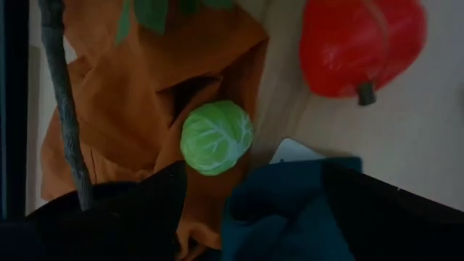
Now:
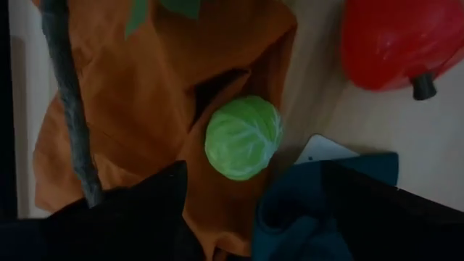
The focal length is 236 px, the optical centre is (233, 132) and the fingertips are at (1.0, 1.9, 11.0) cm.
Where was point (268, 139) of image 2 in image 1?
[233, 138]
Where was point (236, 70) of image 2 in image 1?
[208, 77]
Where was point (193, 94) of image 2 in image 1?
[172, 98]
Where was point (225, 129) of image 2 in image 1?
[194, 127]
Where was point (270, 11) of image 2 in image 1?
[242, 27]
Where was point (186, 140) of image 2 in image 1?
[166, 137]
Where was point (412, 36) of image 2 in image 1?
[349, 49]
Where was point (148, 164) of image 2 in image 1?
[137, 159]
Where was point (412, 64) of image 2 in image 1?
[354, 74]
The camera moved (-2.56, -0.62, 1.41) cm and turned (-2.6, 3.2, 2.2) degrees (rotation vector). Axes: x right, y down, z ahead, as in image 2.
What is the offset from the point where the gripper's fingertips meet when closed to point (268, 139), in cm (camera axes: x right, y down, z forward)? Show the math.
Match in image 1: (233, 138)
Lens distortion: small
With the camera's turn undone = (233, 138) rotated by (2.6, -3.2, -2.2) degrees = (220, 128)
Parallax in x = 220 - 268 = -48 px
Pixels from centre = 220 - 233 = -13 px
Depth = (focal length * move right - pixels from centre * move ahead) / parallax = (236 * (-2.56) - (-13) * 1.41) / (-48) = (-604.16 - (-18.33)) / (-48) = -585.83 / (-48) = 12.2 cm
Right of the camera = (x - centre x) * depth / focal length = (268 - 233) * 12.2 / 236 = 1.8 cm
Down from the camera = (y - centre y) * depth / focal length = (139 - 132) * 12.2 / 236 = 0.4 cm
Offset = (right, down, depth) - fingertips = (1.8, 0.4, 12.2) - (1.0, 1.9, 11.0) = (0.8, -1.5, 1.2) cm
If I closed now, would that point be between the fingertips? no
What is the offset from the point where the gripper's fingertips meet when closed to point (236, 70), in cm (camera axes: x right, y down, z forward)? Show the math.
Match in image 1: (208, 77)
Lens distortion: small
With the camera's turn undone = (208, 77) rotated by (2.6, -3.2, -2.2) degrees = (192, 66)
Parallax in x = 192 - 236 = -44 px
Pixels from centre = 192 - 233 = -41 px
Depth = (focal length * move right - pixels from centre * move ahead) / parallax = (236 * (-2.56) - (-41) * 1.41) / (-44) = (-604.16 - (-57.81)) / (-44) = -546.35 / (-44) = 12.4 cm
Right of the camera = (x - centre x) * depth / focal length = (236 - 233) * 12.4 / 236 = 0.2 cm
Down from the camera = (y - centre y) * depth / focal length = (70 - 132) * 12.4 / 236 = -3.3 cm
Offset = (right, down, depth) - fingertips = (0.2, -3.3, 12.4) - (1.0, 1.9, 11.0) = (-0.8, -5.2, 1.4) cm
If I closed now, would that point be between the fingertips? no
